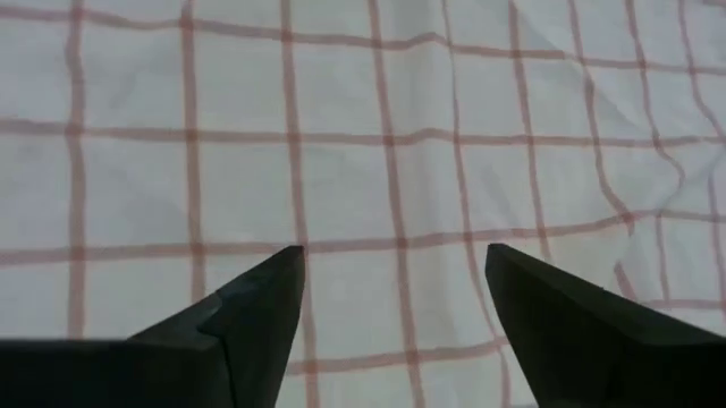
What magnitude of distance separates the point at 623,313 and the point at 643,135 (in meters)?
0.28

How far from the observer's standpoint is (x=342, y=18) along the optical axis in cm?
23.1

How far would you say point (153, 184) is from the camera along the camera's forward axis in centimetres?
19.1

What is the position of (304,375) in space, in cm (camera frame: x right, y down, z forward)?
(-3.1, 9.1, 19.3)

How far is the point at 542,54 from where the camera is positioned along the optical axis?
10.41 inches

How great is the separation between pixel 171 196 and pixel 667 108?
0.36m

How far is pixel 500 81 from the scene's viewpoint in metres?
0.25

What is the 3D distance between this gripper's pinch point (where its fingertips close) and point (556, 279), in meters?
0.04

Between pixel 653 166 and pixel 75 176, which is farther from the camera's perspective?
pixel 653 166

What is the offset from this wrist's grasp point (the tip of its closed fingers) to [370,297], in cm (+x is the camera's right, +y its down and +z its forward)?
(-0.6, 3.4, 9.8)

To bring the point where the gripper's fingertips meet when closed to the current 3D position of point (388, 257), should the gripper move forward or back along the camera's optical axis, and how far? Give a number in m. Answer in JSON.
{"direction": "forward", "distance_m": 0.104}

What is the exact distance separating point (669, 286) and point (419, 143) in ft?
0.69

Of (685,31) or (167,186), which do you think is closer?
(167,186)

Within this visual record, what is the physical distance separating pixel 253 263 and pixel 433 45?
17.9cm

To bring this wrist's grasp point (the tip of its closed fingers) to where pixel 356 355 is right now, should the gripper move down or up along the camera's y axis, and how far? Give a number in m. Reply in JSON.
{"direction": "down", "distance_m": 0.065}

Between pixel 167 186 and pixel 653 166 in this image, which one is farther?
pixel 653 166

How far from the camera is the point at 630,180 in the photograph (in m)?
0.27

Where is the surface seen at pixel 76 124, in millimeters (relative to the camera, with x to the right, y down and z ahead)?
(-147, -41, 186)

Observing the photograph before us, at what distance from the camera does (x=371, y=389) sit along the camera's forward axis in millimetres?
199

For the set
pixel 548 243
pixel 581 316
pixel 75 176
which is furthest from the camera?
pixel 548 243

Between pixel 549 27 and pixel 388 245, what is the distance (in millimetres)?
205

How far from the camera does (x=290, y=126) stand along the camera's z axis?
0.21 meters

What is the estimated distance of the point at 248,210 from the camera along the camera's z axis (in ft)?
0.66

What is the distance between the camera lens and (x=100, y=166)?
18.6 centimetres

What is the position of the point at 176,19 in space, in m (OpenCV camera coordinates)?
(-0.106, -0.104, 0.207)

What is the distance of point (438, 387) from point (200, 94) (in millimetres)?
212

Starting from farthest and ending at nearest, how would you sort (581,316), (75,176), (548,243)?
1. (548,243)
2. (75,176)
3. (581,316)
